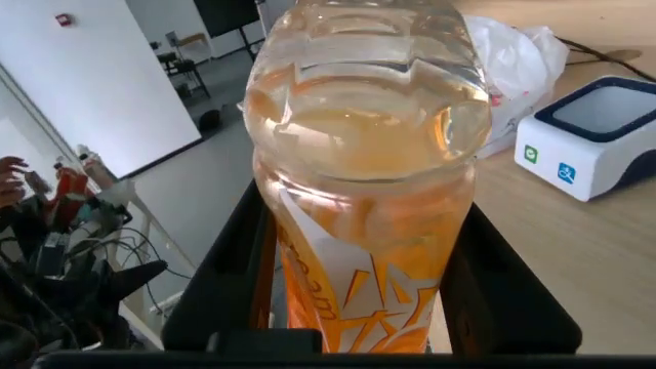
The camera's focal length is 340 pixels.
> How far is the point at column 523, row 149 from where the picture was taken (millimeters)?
358
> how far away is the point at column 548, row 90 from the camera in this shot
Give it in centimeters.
43.3
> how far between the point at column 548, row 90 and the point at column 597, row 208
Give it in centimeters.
20.1
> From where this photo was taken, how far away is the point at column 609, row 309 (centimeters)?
23.6
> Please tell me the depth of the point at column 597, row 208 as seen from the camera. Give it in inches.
11.9
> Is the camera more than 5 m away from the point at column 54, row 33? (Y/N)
N
